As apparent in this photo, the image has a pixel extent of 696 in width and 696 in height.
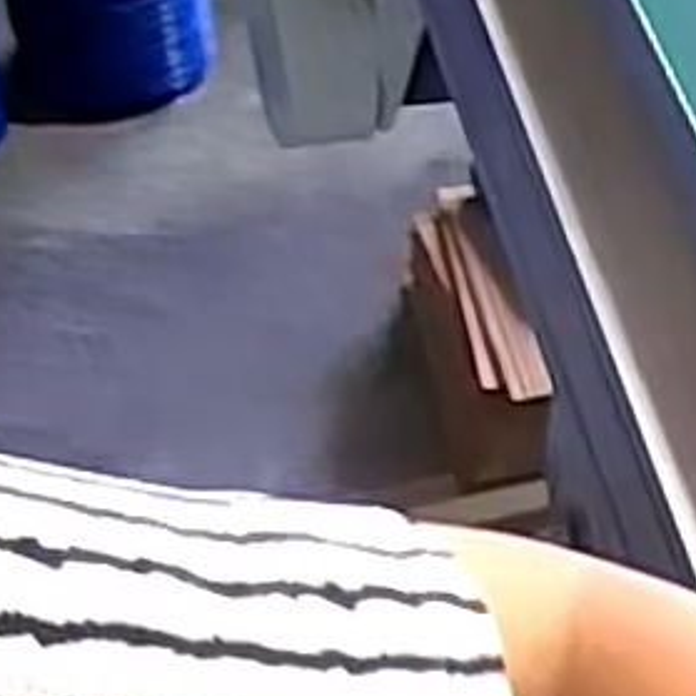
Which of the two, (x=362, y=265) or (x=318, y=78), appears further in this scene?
(x=362, y=265)

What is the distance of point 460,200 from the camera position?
4.148 feet

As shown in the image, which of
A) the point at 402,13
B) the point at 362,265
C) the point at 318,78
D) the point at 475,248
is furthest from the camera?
the point at 362,265

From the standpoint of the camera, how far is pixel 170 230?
57.28 inches

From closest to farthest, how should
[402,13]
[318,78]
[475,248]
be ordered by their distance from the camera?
[402,13]
[318,78]
[475,248]

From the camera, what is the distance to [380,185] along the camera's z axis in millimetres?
1430

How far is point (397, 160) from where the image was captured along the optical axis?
142.9cm

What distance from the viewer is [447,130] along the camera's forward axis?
141.5cm

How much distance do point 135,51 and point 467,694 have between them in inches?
49.80

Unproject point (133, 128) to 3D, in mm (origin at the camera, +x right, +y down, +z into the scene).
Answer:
(-196, -201, 1540)

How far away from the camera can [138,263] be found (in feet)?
4.79

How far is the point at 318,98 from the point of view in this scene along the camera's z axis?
0.95m

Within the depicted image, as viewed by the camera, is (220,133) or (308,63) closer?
(308,63)

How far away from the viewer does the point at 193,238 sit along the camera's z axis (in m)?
1.45

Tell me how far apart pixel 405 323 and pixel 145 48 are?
36.3cm

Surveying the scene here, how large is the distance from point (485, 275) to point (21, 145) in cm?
47.5

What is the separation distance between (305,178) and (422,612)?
3.790 feet

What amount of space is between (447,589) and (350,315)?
1084 mm

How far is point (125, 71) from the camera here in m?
1.54

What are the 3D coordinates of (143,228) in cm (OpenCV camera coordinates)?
(-17.8, -10.4, 146.5)

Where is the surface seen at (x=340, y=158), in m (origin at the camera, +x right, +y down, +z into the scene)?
(-0.006, -0.163, 1.430)

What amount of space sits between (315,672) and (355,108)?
2.185 feet
